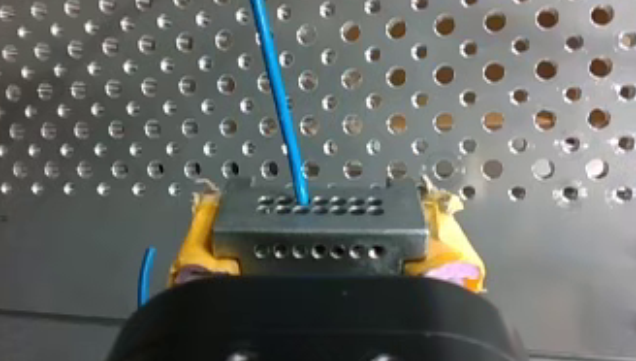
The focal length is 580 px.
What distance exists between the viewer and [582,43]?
247 millimetres

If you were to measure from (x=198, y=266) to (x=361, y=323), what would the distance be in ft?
0.14

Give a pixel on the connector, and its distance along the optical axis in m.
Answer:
(317, 220), 0.118 m

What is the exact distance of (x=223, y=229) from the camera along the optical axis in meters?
0.12

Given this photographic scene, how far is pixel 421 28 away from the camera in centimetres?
25.2

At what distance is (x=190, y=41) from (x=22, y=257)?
152 mm

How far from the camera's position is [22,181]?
31.5 cm

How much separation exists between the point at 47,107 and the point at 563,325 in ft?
0.90

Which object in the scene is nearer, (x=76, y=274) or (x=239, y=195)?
(x=239, y=195)

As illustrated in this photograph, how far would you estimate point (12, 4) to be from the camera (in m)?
0.30

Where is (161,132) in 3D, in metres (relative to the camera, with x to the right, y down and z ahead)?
(-0.077, -0.023, 0.290)

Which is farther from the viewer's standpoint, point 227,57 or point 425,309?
point 227,57

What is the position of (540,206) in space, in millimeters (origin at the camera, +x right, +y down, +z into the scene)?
(99, 12, 261)

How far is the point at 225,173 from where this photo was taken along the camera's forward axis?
28.5cm

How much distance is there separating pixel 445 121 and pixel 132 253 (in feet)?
0.56

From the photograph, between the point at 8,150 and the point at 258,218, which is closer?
the point at 258,218

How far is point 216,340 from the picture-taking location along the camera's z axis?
0.256 ft

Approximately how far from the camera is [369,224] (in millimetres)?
116
